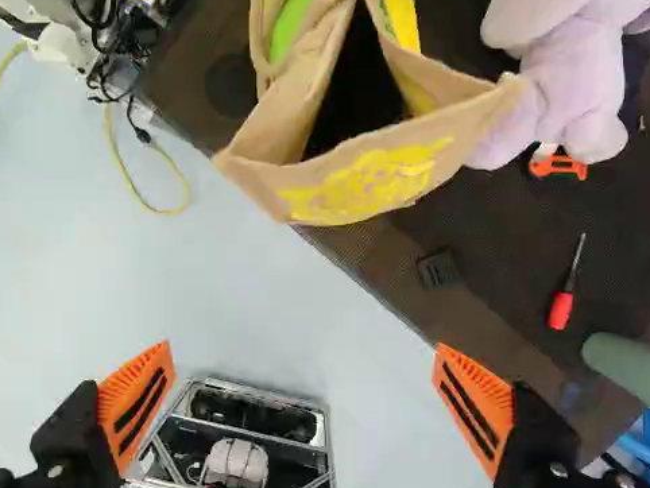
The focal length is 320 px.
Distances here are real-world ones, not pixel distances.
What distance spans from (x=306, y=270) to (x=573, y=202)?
0.818 m

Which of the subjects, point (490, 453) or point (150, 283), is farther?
point (150, 283)

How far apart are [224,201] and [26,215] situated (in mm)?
763

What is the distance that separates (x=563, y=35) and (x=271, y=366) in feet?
3.953

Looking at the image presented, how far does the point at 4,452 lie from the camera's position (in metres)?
1.205

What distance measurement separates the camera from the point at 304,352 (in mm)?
1243

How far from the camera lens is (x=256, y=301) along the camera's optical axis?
121.9 cm

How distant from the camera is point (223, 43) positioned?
0.538 metres

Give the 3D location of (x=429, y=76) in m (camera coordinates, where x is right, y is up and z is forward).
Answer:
(0.074, 0.118, 0.250)

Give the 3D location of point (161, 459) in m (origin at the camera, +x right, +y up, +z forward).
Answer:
(-0.433, -0.570, 0.770)

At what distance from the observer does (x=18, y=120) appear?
3.723ft

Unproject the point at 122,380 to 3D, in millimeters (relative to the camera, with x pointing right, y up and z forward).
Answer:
(-88, -59, 129)

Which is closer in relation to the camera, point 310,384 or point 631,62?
point 631,62

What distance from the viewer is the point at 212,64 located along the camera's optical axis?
53.9 centimetres

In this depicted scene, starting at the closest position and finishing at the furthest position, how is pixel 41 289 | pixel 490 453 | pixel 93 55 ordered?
pixel 490 453 < pixel 93 55 < pixel 41 289

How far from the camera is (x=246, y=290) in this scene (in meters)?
1.214

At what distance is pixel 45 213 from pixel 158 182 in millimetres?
459

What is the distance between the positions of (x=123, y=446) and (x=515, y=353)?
663mm

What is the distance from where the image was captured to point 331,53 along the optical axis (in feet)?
0.895

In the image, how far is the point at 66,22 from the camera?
66.1cm

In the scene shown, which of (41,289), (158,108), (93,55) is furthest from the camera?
(41,289)

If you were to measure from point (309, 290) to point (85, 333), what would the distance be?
917 millimetres

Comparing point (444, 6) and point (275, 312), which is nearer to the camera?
point (444, 6)
